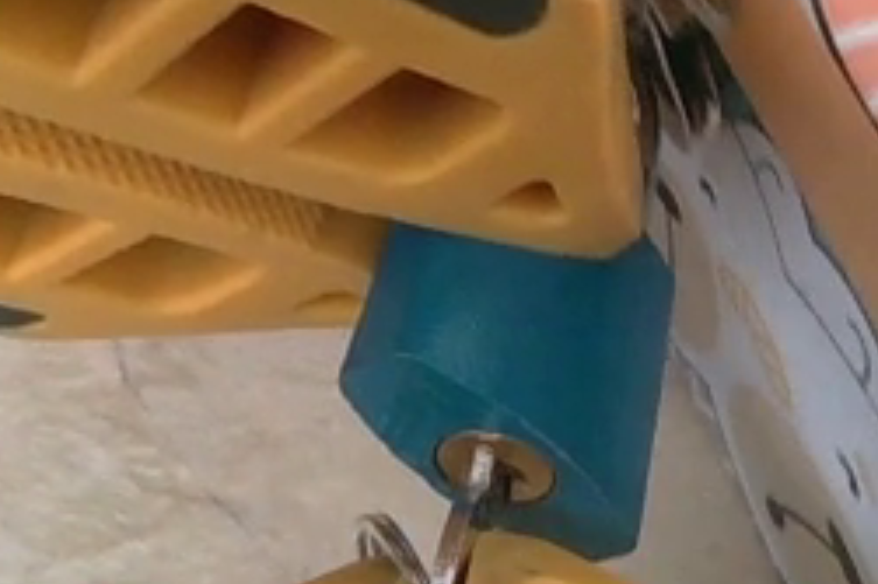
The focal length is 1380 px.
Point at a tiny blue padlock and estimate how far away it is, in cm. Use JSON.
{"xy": [487, 340], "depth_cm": 9.0}
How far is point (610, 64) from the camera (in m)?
0.08
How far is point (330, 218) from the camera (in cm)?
9.3
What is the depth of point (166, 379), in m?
0.15
